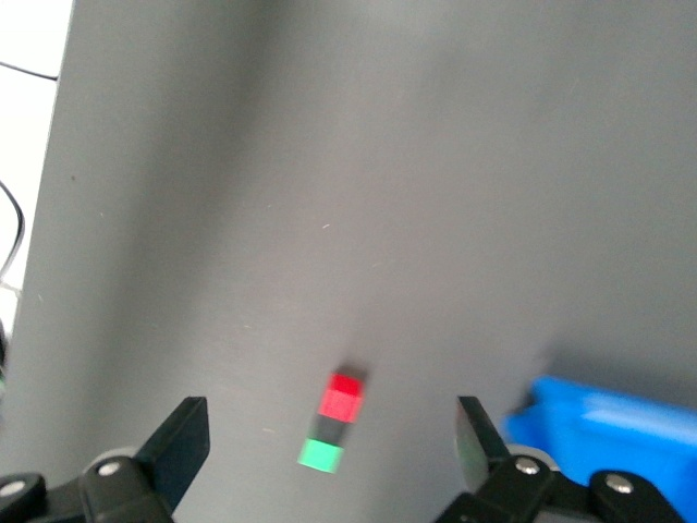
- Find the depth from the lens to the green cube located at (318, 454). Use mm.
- about 498 mm
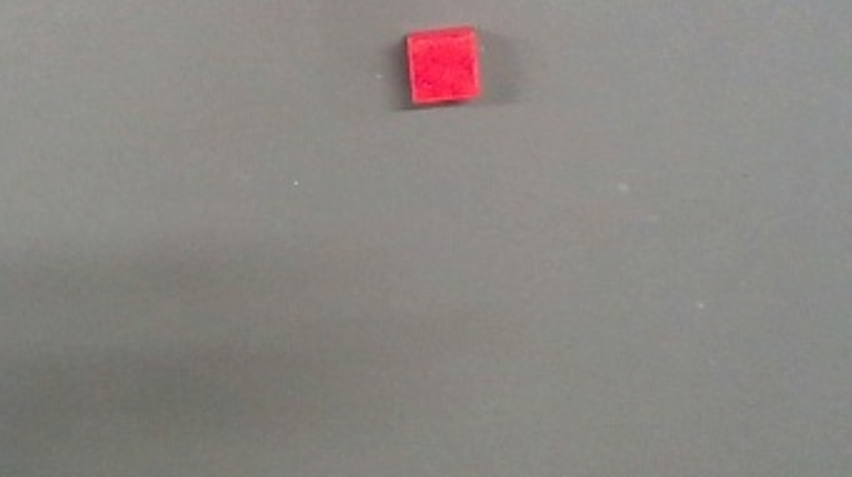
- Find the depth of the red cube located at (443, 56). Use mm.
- about 526 mm
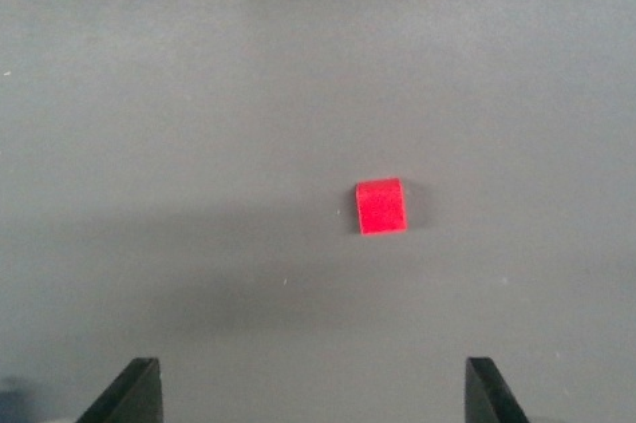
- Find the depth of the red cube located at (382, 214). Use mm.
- about 408 mm
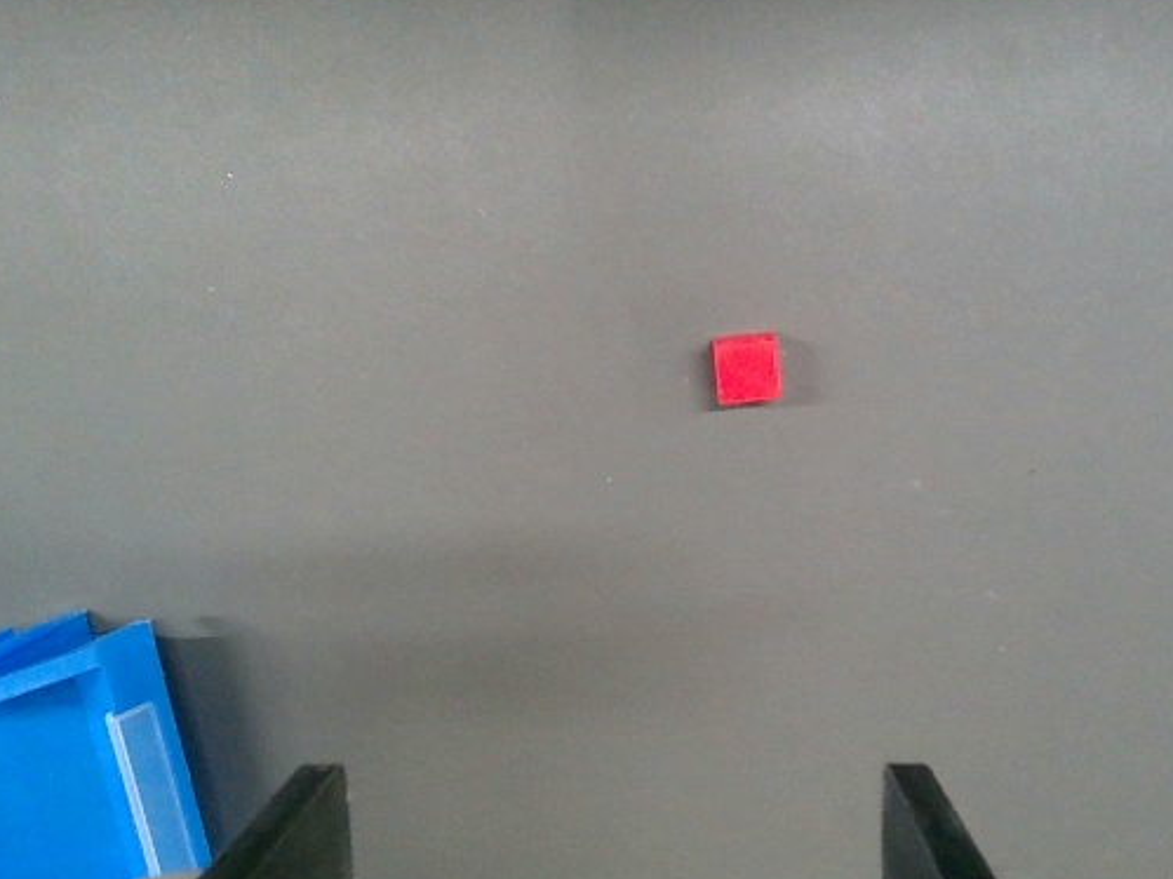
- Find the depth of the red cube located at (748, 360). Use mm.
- about 526 mm
